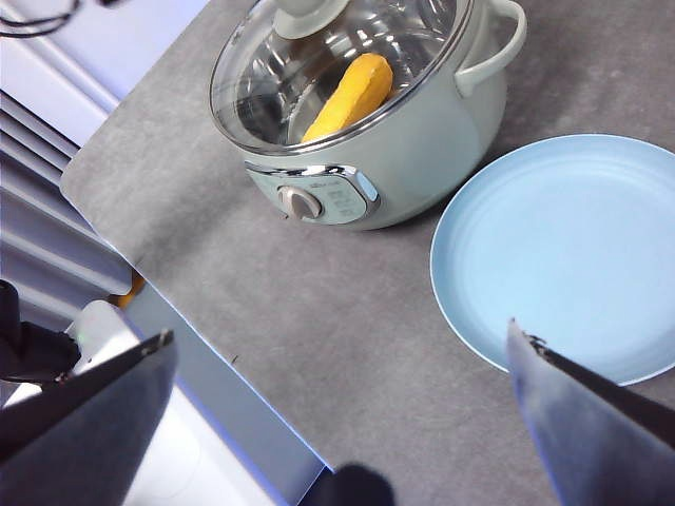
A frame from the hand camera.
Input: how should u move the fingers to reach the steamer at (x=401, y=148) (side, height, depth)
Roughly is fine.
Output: right 4 cm / up 2 cm / forward 24 cm
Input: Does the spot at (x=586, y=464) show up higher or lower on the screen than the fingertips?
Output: lower
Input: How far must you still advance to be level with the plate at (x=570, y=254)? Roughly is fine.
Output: 22 cm
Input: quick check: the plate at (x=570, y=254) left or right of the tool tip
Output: right
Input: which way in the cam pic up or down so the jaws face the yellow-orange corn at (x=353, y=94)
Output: up
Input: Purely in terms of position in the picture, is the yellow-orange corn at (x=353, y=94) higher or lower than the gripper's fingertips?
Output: higher
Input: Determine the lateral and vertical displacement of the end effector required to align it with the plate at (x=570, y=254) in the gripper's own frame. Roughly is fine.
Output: right 17 cm / down 6 cm
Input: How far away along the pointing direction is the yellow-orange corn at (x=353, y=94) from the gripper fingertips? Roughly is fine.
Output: 33 cm
